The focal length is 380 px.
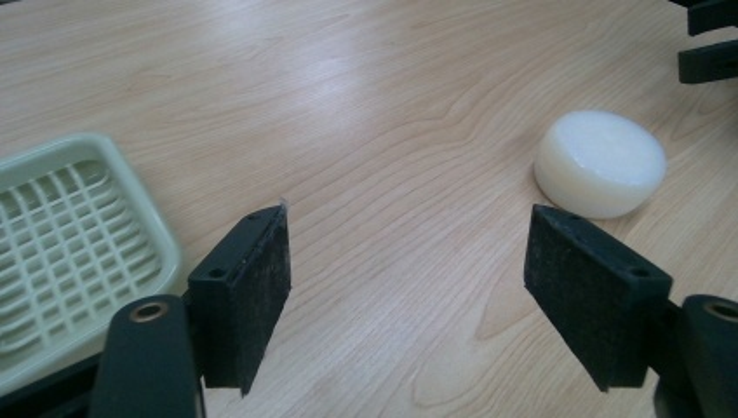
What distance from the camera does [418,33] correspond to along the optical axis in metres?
0.341

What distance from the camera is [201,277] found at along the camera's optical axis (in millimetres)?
68

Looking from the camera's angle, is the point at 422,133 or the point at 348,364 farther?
the point at 422,133

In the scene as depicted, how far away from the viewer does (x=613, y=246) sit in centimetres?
7.8

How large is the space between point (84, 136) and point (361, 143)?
6.16 inches

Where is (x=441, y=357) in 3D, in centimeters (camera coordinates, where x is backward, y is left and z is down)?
(-17.1, -3.3, 6.7)

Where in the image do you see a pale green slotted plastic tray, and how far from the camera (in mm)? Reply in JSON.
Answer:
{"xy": [63, 235], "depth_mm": 181}

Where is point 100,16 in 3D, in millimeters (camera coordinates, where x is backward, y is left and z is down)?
(-336, 242, -173)

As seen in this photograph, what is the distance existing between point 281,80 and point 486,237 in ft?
0.634

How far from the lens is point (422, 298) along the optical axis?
0.188 metres

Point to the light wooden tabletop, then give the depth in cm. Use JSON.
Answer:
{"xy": [366, 96], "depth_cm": 28.4}

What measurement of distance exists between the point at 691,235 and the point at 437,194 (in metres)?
0.149

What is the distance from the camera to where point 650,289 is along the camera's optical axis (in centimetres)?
6.6

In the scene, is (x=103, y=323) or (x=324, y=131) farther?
(x=324, y=131)

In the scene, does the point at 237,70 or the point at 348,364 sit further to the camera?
the point at 237,70

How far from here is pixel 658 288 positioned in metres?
0.066

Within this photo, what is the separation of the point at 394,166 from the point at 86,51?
0.893ft

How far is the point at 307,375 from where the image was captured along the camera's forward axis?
165 millimetres

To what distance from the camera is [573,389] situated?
165mm
